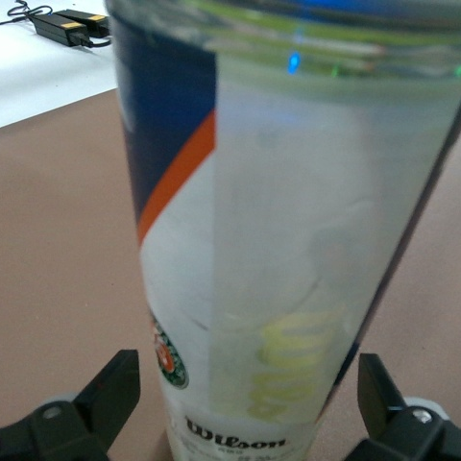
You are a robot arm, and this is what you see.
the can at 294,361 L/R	right
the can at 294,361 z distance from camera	4 inches
